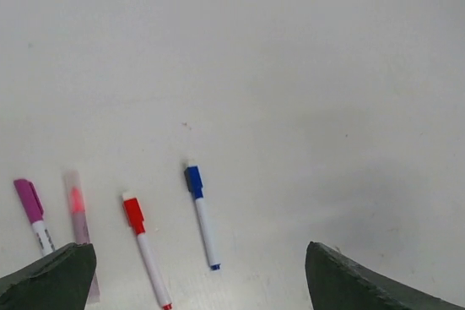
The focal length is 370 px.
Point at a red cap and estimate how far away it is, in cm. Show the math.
Pixel: (135, 219)
Opposite edges: (127, 192), (140, 233)
Apparent size = √((140 − 127)² + (233 − 192)²) = 43 px
True size ≈ 4.2 cm
Distance from the camera = focal length × true size / apparent size = 370 × 4.2 / 43 = 36.1 cm
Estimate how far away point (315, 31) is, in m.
0.495
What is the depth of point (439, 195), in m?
0.468
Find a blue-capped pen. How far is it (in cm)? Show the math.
Pixel: (192, 176)
Opposite edges: (188, 161), (216, 270)
Apparent size = √((216 − 188)² + (270 − 161)²) = 113 px
True size ≈ 11.2 cm
Distance from the camera = focal length × true size / apparent size = 370 × 11.2 / 113 = 36.7 cm
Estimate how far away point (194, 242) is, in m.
0.353
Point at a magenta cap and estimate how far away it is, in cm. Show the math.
Pixel: (24, 186)
Opposite edges: (21, 179), (38, 220)
Apparent size = √((38 − 21)² + (220 − 179)²) = 44 px
True size ≈ 3.9 cm
Distance from the camera = focal length × true size / apparent size = 370 × 3.9 / 44 = 32.8 cm
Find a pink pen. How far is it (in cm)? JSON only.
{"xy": [76, 200], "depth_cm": 32.7}
